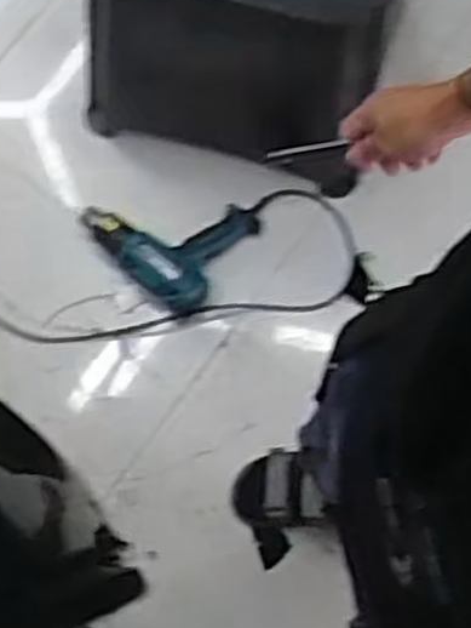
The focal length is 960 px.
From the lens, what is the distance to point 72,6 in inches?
63.83

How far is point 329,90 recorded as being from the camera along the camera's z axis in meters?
1.304

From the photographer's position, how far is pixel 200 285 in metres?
1.421

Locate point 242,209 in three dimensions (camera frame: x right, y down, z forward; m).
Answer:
(0.011, -0.169, 1.556)

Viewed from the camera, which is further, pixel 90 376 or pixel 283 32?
pixel 90 376

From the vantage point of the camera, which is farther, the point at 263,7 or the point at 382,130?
the point at 263,7

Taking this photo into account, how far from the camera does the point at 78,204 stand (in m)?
1.480

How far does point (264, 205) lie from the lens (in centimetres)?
151.7

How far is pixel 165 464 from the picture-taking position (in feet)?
4.671

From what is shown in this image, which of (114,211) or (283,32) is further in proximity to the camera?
(114,211)

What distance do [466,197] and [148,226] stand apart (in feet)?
1.596

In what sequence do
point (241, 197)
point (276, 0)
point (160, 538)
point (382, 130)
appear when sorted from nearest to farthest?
point (382, 130), point (276, 0), point (160, 538), point (241, 197)

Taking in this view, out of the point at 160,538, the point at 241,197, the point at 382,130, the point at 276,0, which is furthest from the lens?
the point at 241,197

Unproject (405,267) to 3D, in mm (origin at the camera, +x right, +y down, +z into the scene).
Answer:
(256, -71, 1493)

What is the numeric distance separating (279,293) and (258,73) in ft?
1.151

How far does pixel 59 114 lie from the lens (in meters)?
1.574

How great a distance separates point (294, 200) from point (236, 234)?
0.105 m

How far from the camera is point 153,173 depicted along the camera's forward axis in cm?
156.2

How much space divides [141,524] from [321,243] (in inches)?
19.99

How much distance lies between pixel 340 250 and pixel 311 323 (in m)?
0.121

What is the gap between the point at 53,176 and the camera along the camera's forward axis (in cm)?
149.8

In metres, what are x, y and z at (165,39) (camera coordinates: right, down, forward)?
(-0.093, -0.363, 1.267)

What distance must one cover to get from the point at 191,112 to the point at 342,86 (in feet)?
0.710
